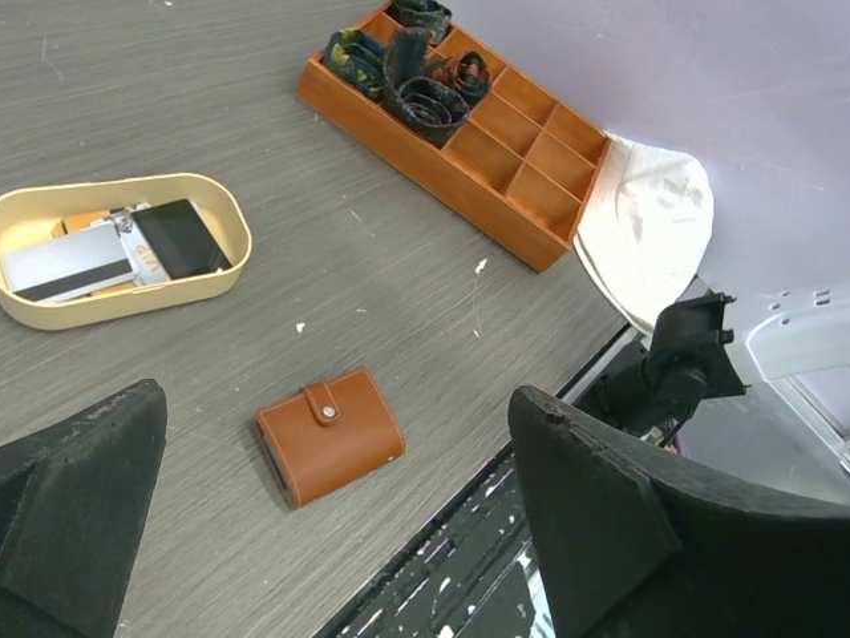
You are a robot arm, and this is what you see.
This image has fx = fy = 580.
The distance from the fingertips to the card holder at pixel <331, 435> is 29 cm.
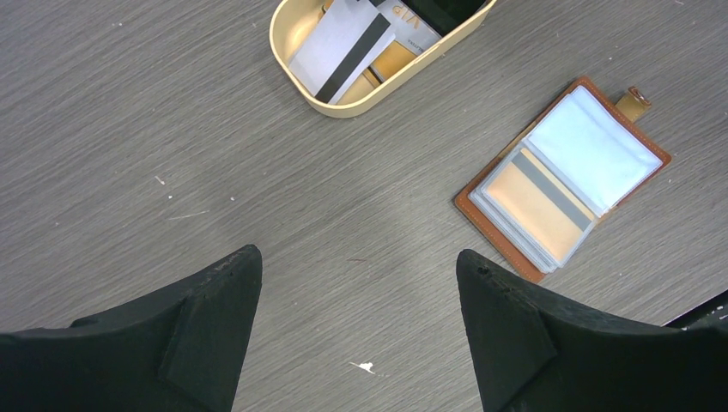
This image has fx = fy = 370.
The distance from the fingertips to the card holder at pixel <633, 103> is 30 cm.
